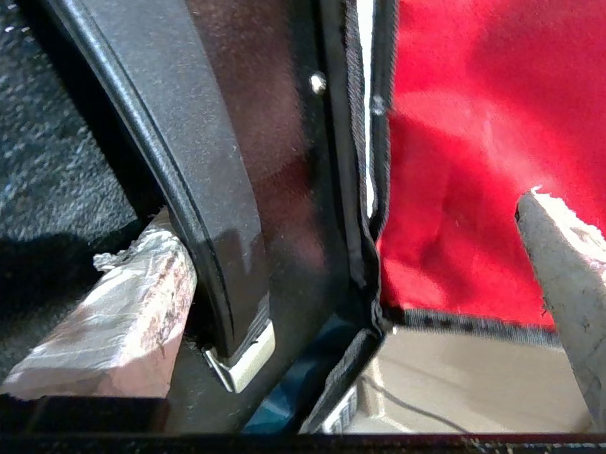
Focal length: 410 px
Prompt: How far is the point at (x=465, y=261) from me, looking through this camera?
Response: The depth is 0.204 m.

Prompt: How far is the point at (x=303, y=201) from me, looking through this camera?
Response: The depth is 0.171 m.

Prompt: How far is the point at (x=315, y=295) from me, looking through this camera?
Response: The depth is 0.204 m.

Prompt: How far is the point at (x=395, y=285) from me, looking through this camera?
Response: The depth is 0.228 m.

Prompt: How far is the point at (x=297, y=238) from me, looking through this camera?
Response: The depth is 0.175 m.

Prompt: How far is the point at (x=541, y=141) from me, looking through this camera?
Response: The depth is 0.162 m.

